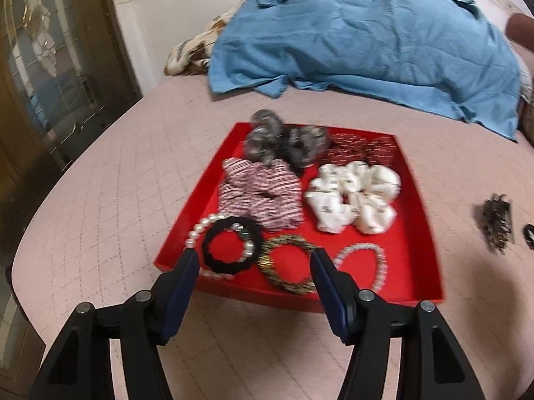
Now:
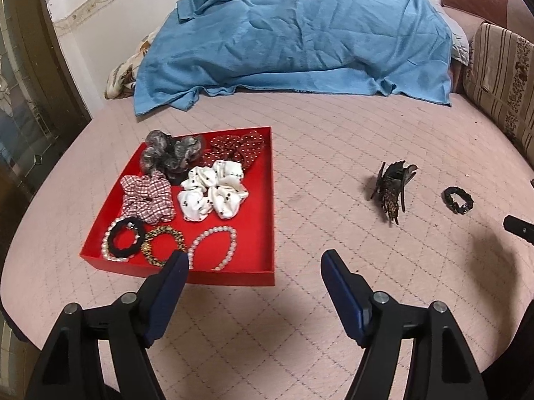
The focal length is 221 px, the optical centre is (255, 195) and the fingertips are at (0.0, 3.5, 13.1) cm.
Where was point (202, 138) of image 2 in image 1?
[325, 131]
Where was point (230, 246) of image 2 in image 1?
[379, 269]
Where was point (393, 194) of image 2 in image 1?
[502, 226]
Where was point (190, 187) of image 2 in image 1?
[327, 188]
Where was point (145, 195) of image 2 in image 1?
[264, 189]
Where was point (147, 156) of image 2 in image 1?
[258, 139]
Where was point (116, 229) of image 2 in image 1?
[213, 230]
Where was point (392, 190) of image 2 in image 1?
[501, 221]
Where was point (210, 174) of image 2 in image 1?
[353, 177]
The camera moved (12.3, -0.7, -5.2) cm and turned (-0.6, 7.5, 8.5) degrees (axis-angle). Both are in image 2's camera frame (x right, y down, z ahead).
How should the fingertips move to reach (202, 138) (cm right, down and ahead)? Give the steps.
Match in image 1: (325, 131)
Lens distortion: too large to triangulate
Depth by eye ~ 31.7 cm
Right of the camera ~ -8.0 cm
Down from the camera ~ -8.6 cm
From the fingertips = (right, down, depth) - fingertips = (-8.0, -8.6, 31.7) - (0.0, 3.5, 13.1) = (-8.0, -12.1, 18.6) cm
Between the fingers? no
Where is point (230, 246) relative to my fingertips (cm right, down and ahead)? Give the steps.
Match in image 1: (379, 269)
Lens distortion: too large to triangulate
Depth by eye ~ 22.9 cm
Right of the camera ~ -2.6 cm
Down from the camera ~ 5.5 cm
From the fingertips = (right, down, depth) - fingertips = (-2.6, 5.5, 22.9) - (0.0, 3.5, 13.1) = (-2.6, 2.0, 9.8) cm
Between the fingers? no
